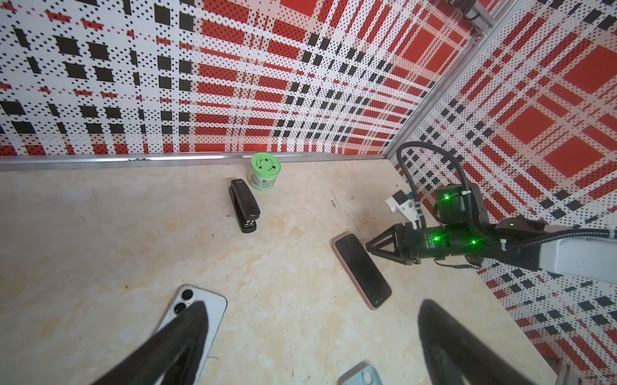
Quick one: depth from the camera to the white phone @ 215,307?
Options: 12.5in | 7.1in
12.5in
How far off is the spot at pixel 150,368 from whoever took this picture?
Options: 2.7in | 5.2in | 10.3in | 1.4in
2.7in
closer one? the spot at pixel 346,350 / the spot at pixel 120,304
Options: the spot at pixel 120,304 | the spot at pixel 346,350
the spot at pixel 120,304
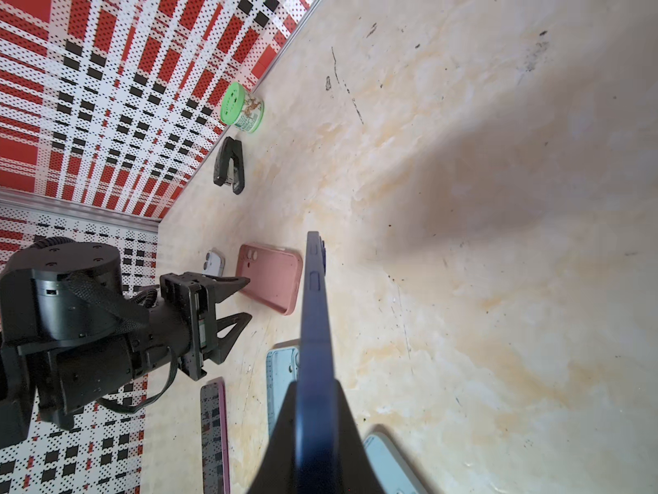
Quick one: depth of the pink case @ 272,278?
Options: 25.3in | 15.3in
15.3in
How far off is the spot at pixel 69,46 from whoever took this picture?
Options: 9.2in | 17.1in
17.1in
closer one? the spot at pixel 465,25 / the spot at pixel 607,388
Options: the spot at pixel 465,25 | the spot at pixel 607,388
the spot at pixel 607,388
